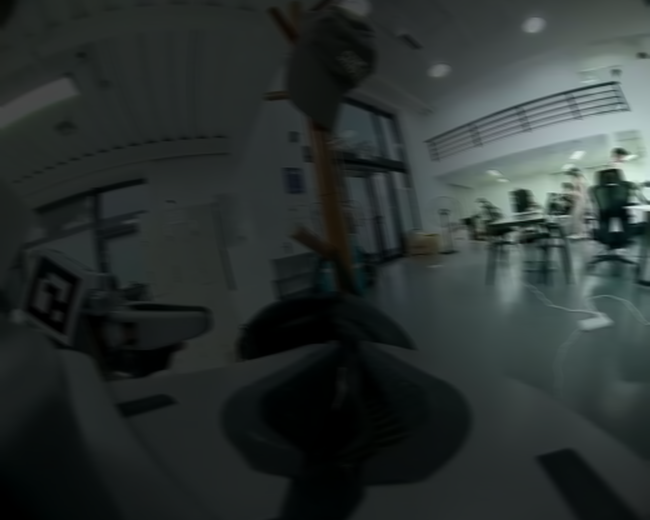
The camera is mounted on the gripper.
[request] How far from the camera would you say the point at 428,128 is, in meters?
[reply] around 4.88 m
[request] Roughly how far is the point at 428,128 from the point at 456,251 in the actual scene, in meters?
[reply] around 4.31 m
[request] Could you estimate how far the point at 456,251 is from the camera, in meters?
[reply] around 4.00 m
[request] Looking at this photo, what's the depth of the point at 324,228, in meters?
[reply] around 0.27 m
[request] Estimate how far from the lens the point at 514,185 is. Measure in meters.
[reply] around 3.68 m
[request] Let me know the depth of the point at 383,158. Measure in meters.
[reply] around 4.44 m
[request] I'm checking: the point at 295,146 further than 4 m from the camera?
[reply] no
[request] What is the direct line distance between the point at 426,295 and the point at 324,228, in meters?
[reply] around 2.27 m
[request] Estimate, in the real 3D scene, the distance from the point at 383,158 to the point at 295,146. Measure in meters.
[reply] around 2.64 m
